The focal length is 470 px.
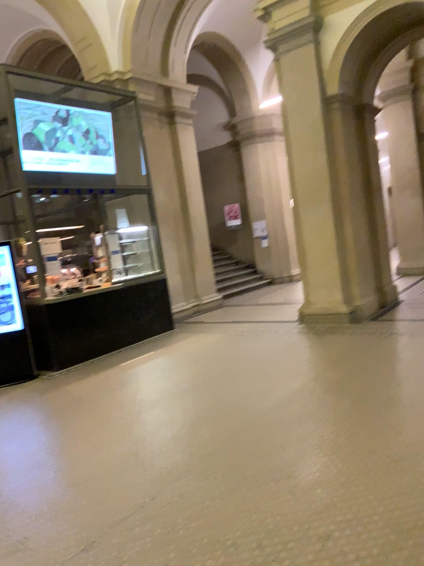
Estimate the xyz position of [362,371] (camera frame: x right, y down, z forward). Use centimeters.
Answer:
(144, 90, 445)

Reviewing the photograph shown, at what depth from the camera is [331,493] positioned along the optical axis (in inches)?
99.9

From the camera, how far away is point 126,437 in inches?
144

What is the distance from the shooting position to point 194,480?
2.90m

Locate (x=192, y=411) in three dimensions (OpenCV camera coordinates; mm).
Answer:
(-162, 1154, 4031)

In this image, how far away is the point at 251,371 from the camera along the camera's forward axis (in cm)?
495

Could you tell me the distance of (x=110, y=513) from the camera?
8.66ft

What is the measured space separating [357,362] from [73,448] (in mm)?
2812

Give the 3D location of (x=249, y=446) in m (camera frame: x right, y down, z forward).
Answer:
(0.27, 1.17, 3.24)

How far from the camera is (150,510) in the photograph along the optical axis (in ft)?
8.55

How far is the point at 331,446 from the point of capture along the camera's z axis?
307cm

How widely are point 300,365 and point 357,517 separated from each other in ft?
8.83

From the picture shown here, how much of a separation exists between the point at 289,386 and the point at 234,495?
5.96 ft

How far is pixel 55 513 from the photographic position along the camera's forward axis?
107 inches

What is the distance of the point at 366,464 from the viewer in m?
2.79
